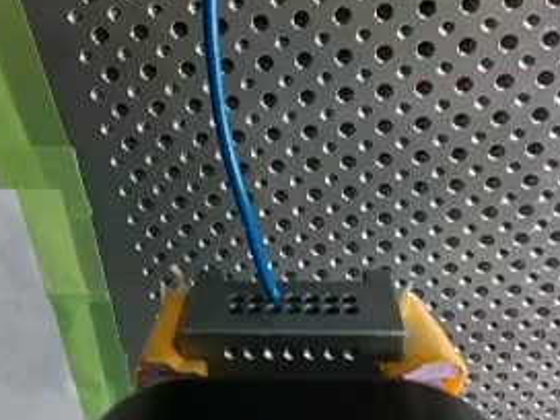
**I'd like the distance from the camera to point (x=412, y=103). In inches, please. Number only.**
12.8

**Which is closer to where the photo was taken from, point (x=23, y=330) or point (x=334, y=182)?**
point (x=334, y=182)

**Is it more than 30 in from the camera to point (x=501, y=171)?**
no

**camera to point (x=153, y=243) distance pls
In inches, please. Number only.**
15.1

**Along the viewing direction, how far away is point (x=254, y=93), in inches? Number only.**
12.8

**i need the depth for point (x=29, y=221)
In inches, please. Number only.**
14.9

